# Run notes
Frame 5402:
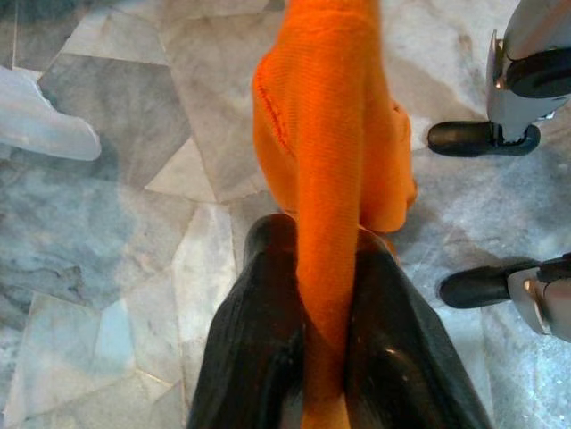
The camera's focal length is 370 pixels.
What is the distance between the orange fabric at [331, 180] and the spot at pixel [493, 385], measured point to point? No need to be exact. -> My estimate is 74 cm.
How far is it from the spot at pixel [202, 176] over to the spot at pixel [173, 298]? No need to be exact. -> It comes to 27 cm.
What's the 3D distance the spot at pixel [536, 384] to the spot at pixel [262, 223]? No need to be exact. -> roughly 75 cm
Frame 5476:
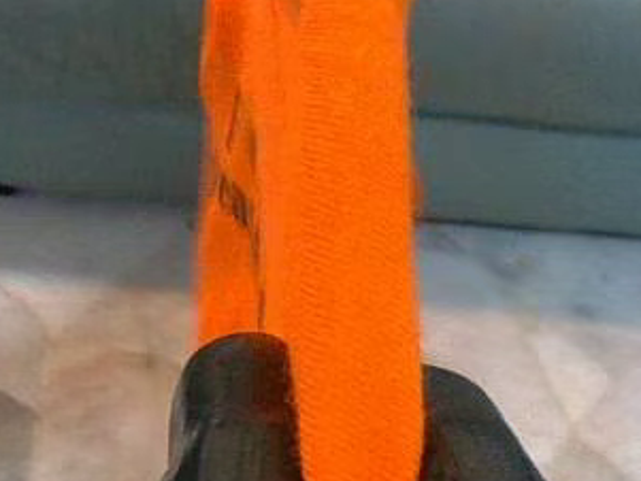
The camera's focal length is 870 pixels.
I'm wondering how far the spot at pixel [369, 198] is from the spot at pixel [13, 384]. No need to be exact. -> approx 95 cm
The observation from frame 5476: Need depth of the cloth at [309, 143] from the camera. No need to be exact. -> The cloth at [309, 143] sits about 8 cm away.
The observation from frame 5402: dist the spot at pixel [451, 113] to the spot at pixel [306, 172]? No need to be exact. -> The distance is about 72 cm.
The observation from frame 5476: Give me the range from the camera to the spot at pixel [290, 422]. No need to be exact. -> Around 7 cm.
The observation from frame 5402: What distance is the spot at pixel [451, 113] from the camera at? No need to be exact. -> Roughly 69 cm.
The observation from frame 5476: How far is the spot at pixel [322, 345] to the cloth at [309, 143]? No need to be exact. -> That's roughly 2 cm.
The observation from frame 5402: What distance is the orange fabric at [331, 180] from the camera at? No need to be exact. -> Somewhere near 6 cm.
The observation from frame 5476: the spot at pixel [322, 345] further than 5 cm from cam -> yep
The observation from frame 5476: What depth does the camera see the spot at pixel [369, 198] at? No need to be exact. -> Approximately 8 cm.
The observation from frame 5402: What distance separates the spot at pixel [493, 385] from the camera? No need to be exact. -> Approximately 63 cm.
